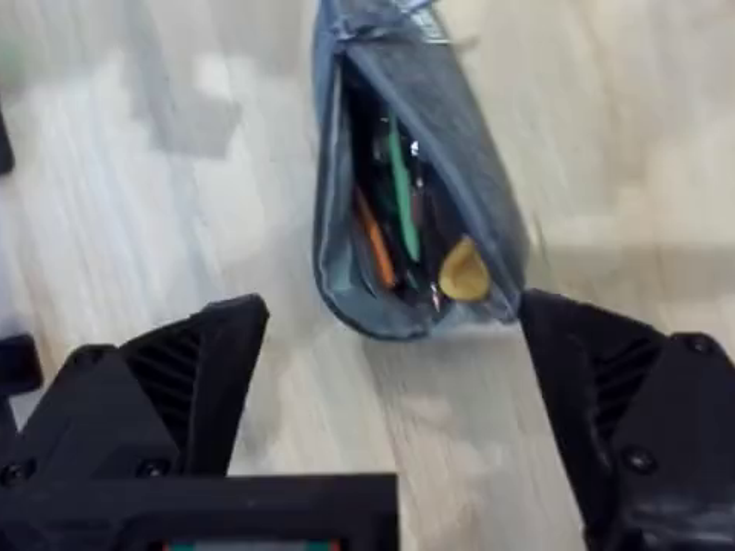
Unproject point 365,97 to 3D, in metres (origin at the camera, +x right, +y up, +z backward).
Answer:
(-0.001, 0.105, -0.329)

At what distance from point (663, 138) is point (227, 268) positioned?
304mm

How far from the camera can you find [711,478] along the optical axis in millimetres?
101

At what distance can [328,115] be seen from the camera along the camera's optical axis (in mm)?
291

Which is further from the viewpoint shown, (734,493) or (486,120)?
(486,120)

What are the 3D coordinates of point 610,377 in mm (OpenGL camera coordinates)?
(59, -25, -134)

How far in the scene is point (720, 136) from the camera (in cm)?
32.1

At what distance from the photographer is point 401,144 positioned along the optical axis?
1.118 feet

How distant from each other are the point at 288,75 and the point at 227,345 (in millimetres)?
273

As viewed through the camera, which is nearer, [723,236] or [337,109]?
[337,109]

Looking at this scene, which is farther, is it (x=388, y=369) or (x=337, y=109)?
(x=388, y=369)

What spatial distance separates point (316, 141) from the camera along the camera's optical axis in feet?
1.27

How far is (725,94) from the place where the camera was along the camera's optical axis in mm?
318

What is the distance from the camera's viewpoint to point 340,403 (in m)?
0.40

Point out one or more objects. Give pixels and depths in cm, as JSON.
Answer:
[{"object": "bag", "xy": [406, 182], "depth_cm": 34.7}]

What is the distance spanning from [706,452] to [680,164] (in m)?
0.27

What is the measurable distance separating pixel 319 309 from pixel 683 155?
25.4 centimetres

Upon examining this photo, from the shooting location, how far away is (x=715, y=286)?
33.0cm
